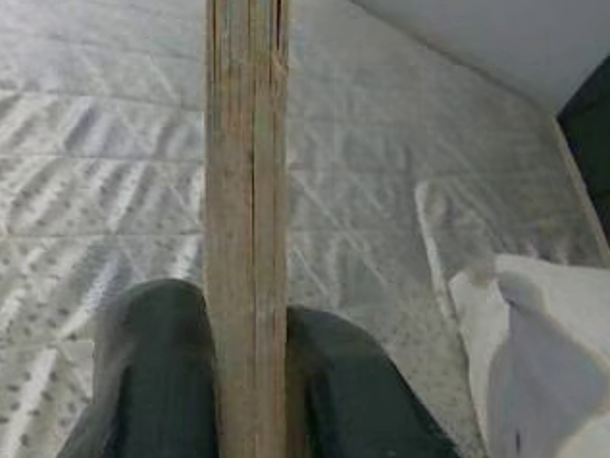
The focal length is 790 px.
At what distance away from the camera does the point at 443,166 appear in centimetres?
113.5

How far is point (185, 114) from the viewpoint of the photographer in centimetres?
86.0

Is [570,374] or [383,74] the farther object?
[383,74]

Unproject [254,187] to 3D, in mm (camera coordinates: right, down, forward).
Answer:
(-6, -5, 87)

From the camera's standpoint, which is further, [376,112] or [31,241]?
[376,112]

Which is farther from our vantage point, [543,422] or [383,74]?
[383,74]

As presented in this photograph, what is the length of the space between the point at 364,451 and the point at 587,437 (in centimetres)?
59.2

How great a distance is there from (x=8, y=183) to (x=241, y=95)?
583 mm

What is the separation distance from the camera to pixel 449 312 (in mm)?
861

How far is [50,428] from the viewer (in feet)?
1.562

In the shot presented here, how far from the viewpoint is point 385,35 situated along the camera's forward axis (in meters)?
1.427

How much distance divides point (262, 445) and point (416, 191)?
0.968 m

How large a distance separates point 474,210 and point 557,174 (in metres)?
0.326

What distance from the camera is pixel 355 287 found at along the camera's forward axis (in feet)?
2.608

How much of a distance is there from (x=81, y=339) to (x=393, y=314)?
1.170 feet

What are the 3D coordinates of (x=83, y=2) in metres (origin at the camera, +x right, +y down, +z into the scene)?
(-0.267, -0.273, 0.929)

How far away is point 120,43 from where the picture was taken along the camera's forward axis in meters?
0.902

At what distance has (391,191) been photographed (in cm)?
99.8

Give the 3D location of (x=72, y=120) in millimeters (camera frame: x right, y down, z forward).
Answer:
(-225, -106, 738)

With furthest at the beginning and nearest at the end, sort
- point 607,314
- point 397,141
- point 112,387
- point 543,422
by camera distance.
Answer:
point 397,141 > point 607,314 > point 543,422 > point 112,387

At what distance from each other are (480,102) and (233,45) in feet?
4.502

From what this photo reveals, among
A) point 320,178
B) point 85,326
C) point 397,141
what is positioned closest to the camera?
point 85,326

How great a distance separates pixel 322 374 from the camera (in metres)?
0.076
